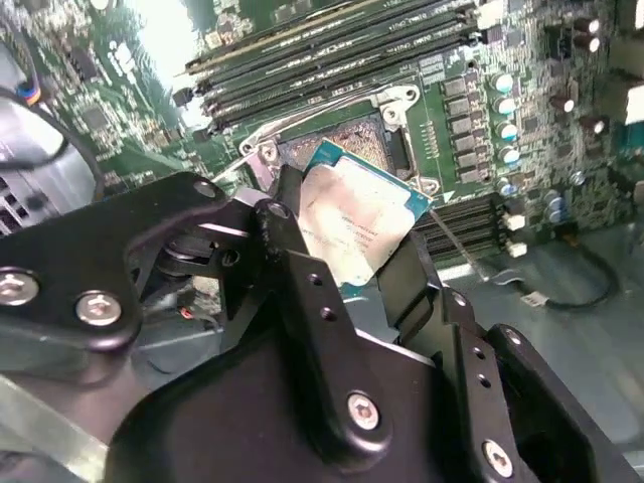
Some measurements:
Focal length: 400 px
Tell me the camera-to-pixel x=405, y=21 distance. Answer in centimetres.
18.9
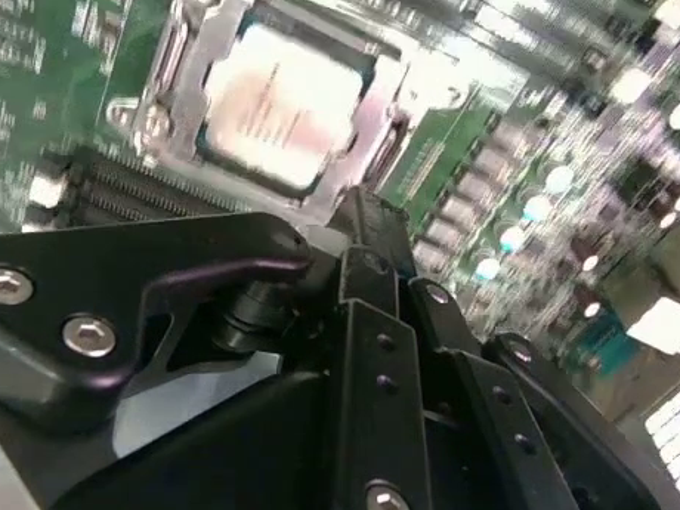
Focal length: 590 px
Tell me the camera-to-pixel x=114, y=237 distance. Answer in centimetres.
9.0
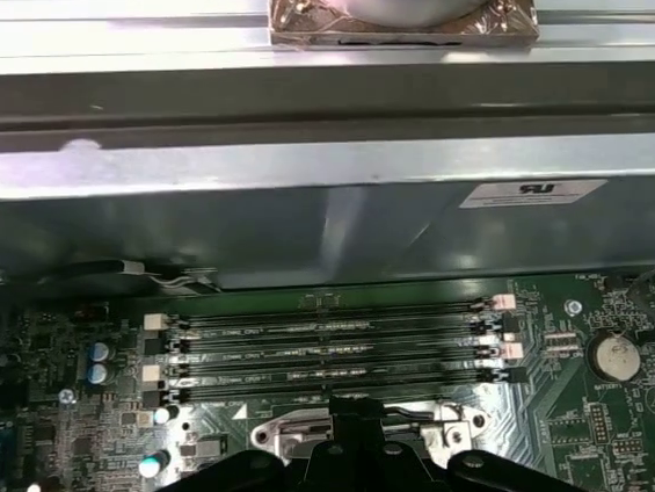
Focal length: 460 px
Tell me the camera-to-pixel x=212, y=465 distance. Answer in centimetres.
10.3
